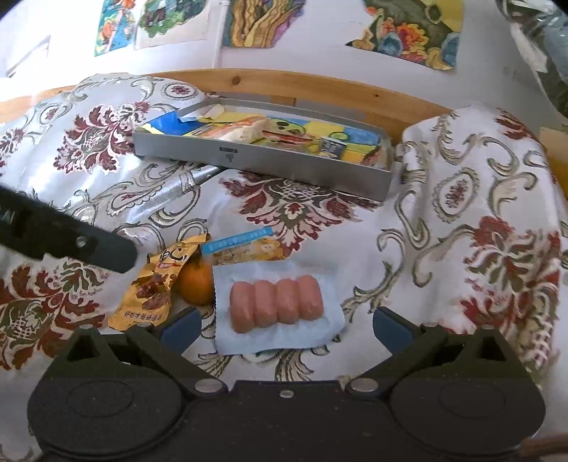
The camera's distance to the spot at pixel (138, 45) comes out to 520mm.
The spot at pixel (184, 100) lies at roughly 419mm from the camera.
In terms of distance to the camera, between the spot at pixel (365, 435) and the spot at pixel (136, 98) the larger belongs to the spot at pixel (136, 98).
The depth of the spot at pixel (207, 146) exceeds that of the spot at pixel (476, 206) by 107mm.
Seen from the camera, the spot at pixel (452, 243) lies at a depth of 188mm.
